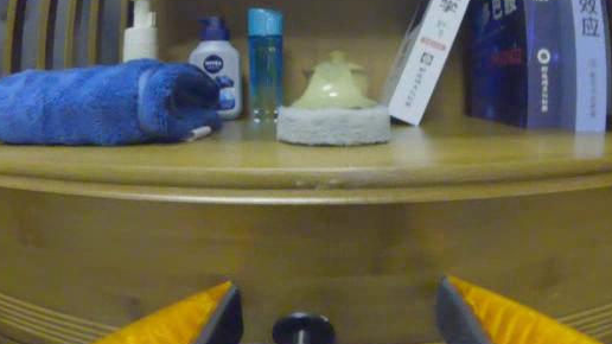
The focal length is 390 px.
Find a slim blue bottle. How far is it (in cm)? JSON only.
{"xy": [263, 21], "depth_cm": 41.2}
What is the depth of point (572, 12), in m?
0.269
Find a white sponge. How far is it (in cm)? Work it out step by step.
Position in the image: (332, 126)
Edge pixels: (276, 126), (389, 125)
Size in pixels = sqrt((389 - 276)**2 + (126 - 125)**2) = 113 px
Real size ~ 7.1 cm
Distance = focal length * real size / size in pixels = 390 * 7.1 / 113 = 24.5 cm
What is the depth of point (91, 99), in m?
0.215
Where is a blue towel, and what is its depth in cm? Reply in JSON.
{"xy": [136, 102], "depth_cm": 22.4}
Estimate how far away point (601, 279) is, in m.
0.162
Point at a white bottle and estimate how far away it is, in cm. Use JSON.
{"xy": [216, 57], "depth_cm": 43.6}
